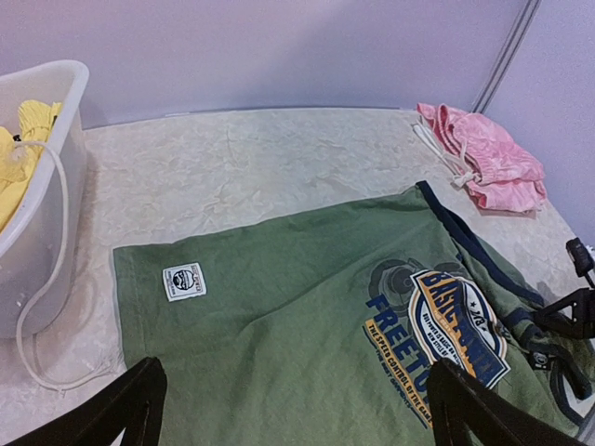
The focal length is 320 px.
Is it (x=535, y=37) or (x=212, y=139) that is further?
(x=535, y=37)

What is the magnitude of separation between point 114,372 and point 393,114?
673 mm

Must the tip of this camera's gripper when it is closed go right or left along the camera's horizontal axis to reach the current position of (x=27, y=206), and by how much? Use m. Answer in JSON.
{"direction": "left", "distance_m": 0.185}

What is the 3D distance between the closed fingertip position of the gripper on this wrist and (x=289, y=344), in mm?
211

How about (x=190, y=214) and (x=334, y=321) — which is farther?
(x=190, y=214)

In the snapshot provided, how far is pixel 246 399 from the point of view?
0.250 m

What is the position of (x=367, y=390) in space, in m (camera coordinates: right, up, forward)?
(0.071, -0.168, 0.272)

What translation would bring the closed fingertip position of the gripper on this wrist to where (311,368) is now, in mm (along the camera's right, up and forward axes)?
(16, -91, 187)

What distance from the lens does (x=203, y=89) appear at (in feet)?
1.660

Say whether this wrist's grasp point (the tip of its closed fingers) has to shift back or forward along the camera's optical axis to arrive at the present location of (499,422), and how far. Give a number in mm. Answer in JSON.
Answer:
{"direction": "back", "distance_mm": 40}

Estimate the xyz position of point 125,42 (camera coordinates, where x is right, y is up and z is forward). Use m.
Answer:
(-0.261, 0.272, 0.389)

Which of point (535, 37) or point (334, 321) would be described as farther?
point (535, 37)

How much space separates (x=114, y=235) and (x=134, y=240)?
0.027 m

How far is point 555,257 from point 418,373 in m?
0.413

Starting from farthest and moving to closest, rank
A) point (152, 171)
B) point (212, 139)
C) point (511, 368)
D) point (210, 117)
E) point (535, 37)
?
point (535, 37) → point (210, 117) → point (212, 139) → point (152, 171) → point (511, 368)

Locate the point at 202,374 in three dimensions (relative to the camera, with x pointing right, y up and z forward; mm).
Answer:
(-85, -143, 256)

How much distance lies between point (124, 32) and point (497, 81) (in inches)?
35.52

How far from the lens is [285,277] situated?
34.2 cm

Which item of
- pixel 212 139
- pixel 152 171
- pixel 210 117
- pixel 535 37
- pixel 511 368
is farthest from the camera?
pixel 535 37

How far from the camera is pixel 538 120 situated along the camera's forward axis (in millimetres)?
627

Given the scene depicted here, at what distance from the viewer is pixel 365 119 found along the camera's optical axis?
1.988ft

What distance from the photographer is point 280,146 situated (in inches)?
19.39

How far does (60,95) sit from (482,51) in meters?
0.896

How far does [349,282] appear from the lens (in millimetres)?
348

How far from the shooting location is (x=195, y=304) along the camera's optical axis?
0.985ft

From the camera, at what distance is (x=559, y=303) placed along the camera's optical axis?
0.311 meters

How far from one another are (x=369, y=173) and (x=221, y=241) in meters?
0.263
